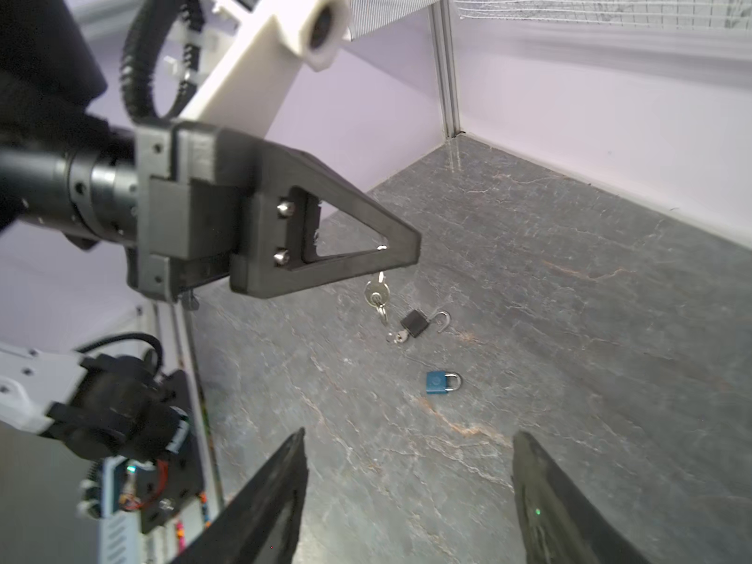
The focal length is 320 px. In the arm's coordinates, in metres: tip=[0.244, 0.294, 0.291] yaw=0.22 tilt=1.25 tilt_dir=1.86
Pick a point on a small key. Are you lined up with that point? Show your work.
Small key: pixel (398, 336)
Where the gripper would land if lowered vertically: (476, 552)
Offset right in the picture ~ -0.074 m
Offset up in the picture ~ 0.224 m
Picture right, in the arm's axes = (cos(yaw), sin(yaw)) = (cos(0.22), sin(0.22)) = (0.976, 0.218)
Picture up, in the arm's axes = (-sin(yaw), cos(yaw)) = (-0.218, 0.976)
Move = offset right * picture right + offset up * picture up = -0.074 * (0.976, 0.218) + 0.224 * (-0.218, 0.976) = (-0.121, 0.202) m
Target = tip + move = (0.244, 0.294) + (-0.121, 0.202) = (0.123, 0.496) m
Length of the move = sqrt((-0.121)**2 + 0.202**2) = 0.235 m
Lined up (within 0.02 m)? 0.235 >= 0.02, so no
